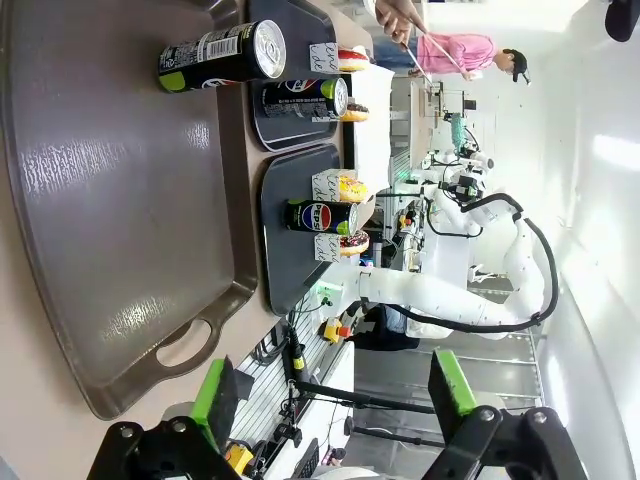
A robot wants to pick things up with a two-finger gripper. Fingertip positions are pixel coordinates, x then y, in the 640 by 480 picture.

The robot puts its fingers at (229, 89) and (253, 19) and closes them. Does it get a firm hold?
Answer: Yes

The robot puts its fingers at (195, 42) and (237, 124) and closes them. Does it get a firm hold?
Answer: No

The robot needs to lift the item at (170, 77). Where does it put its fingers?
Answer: [[235, 15], [249, 93]]

